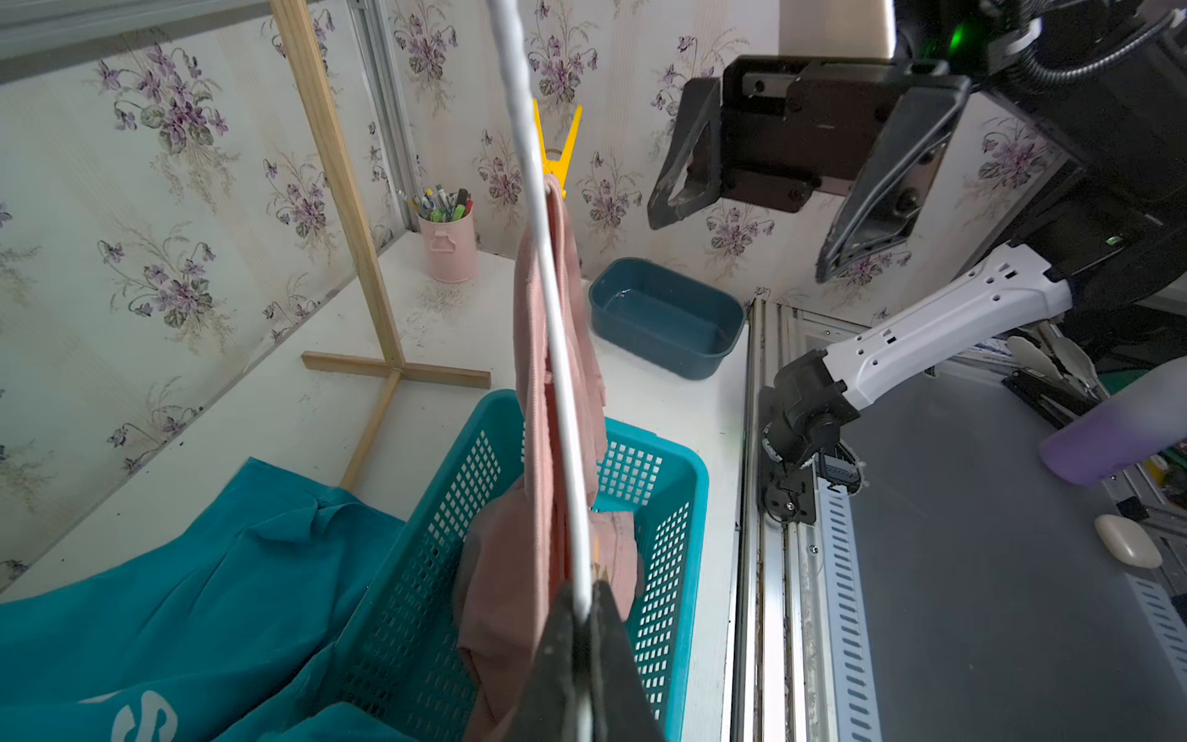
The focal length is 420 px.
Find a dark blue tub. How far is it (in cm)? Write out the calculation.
Location: (669, 318)
Edges: (593, 282), (732, 348)
Span in pixels = √((732 - 593)² + (348 - 282)²) = 154 px
True span ≈ 25.7 cm
Depth = focal length · true span / span in pixels = 420 · 25.7 / 154 = 70.1 cm
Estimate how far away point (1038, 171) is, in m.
0.564
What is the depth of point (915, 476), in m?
0.580
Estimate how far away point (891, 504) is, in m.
0.549
